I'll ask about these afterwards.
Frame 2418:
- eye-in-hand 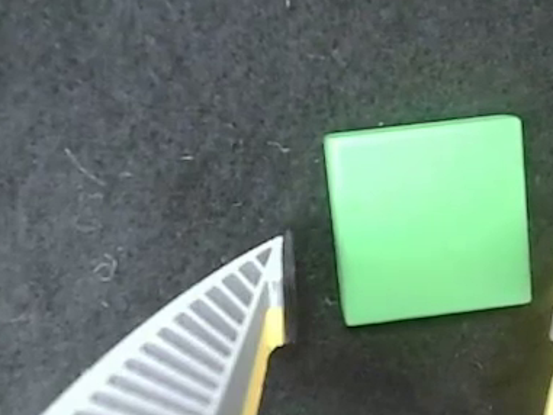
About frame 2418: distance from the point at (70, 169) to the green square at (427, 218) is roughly 2.8 inches
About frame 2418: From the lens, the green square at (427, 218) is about 4.9 inches away.
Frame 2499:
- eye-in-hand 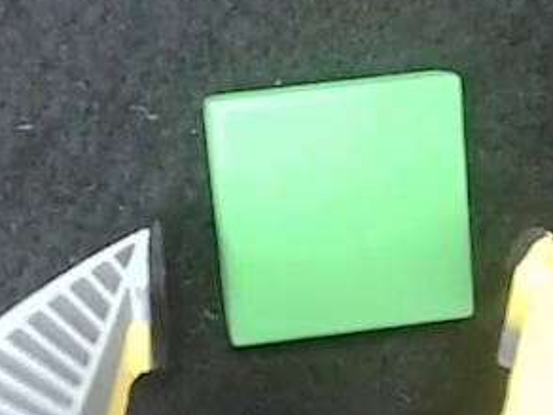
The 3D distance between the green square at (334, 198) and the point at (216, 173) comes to 0.7 inches.
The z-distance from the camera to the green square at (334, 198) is 5.0 inches.
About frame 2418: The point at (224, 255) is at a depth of 5.4 inches.
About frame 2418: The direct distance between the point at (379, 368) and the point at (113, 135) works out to 2.9 inches.
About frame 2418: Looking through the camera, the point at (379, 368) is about 5.5 inches away.
